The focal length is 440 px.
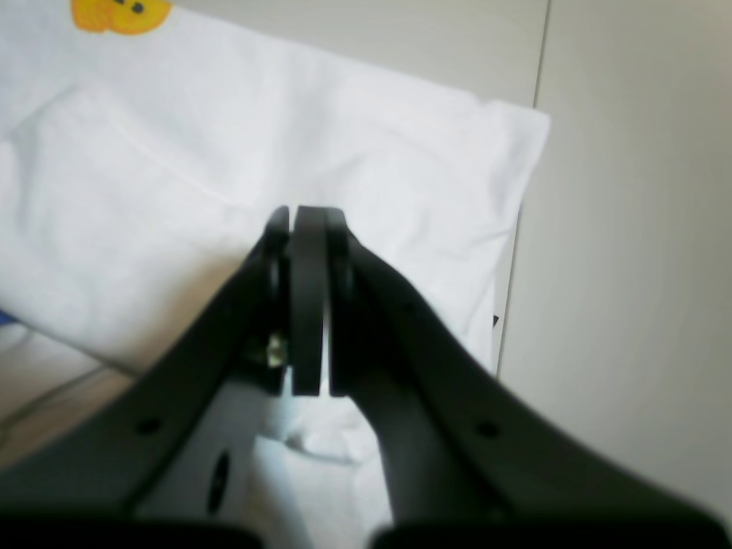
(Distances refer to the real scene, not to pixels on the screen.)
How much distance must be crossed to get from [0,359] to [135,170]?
0.231 feet

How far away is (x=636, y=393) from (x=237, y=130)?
0.684ft

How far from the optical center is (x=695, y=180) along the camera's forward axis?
0.252 meters

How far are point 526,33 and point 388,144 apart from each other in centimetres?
10.8

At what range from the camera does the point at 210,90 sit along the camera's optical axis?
153 millimetres

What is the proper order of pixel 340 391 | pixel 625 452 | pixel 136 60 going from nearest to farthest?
pixel 340 391 → pixel 136 60 → pixel 625 452

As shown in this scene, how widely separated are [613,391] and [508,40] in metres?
0.170

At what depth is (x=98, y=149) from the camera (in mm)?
134

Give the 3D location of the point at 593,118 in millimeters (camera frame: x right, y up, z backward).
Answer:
(111, 77, -229)

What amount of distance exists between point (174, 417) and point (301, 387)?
0.116 feet

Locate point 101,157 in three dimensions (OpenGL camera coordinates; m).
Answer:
(-0.086, 0.038, -0.133)

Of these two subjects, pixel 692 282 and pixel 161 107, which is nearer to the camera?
pixel 161 107

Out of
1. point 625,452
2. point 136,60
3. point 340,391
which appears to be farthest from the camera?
point 625,452

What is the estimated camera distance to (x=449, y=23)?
0.667ft

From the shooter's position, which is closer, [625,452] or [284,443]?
[284,443]

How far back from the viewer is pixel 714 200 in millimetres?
256

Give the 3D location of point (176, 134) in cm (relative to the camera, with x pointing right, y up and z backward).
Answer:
(-6.6, 4.9, -14.5)

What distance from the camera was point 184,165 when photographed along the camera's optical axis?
0.475 ft

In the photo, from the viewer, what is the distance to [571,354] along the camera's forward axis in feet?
0.665

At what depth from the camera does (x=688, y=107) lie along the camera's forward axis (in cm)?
26.0

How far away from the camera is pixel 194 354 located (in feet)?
0.230

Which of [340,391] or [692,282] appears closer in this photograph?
[340,391]

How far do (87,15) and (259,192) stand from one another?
85 mm
